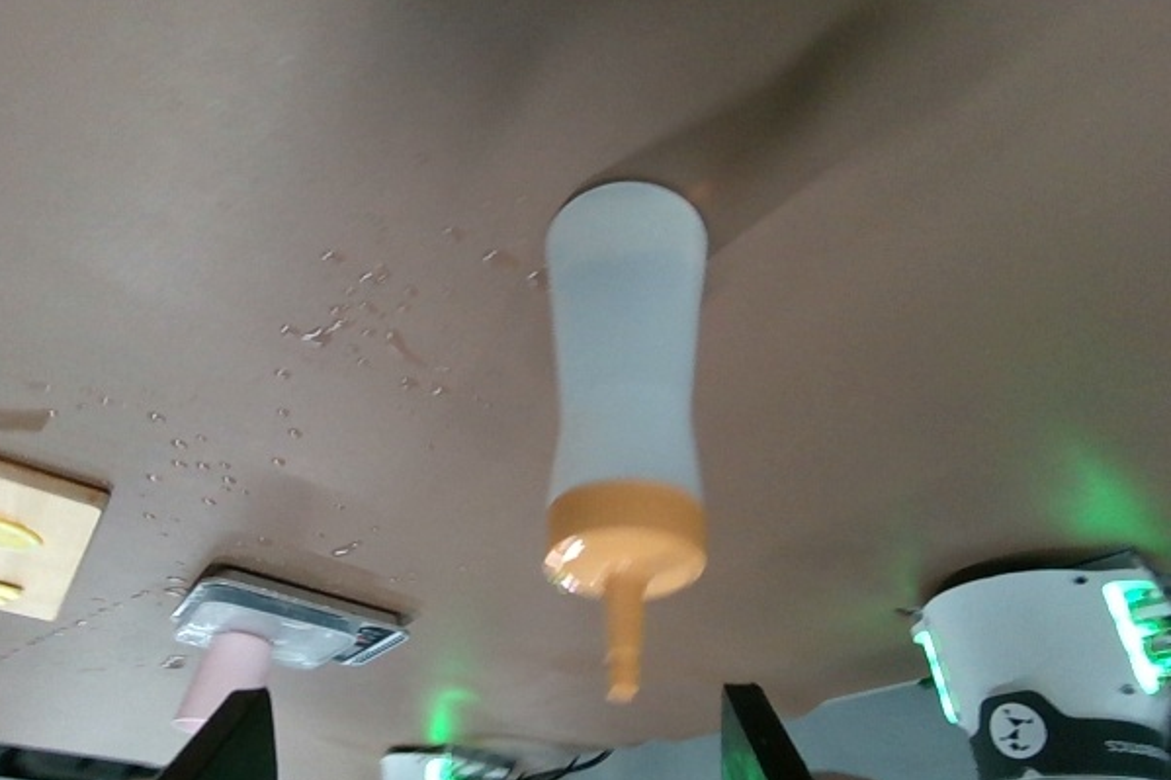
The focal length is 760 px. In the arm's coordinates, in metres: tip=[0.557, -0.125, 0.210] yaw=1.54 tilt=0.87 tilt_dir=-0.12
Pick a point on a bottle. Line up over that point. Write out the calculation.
Bottle: pixel (626, 245)
Going straight down, the gripper lands at: (568, 98)
Offset right in the picture ~ 0.025 m
Offset up in the picture ~ -0.040 m
Picture right, in the arm's axes = (cos(yaw), sin(yaw)) = (cos(1.54), sin(1.54)) = (0.031, 1.000)
Picture up, in the arm's axes = (-sin(yaw), cos(yaw)) = (-1.000, 0.031)
Move = offset right * picture right + offset up * picture up = 0.025 * (0.031, 1.000) + (-0.040) * (-1.000, 0.031) = (0.041, 0.024) m
Goal = tip + move = (0.557, -0.125) + (0.041, 0.024) = (0.598, -0.101) m
Distance to move = sqrt(0.041**2 + 0.024**2) = 0.048 m
Already lined up (within 0.02 m)? 0.048 >= 0.02, so no
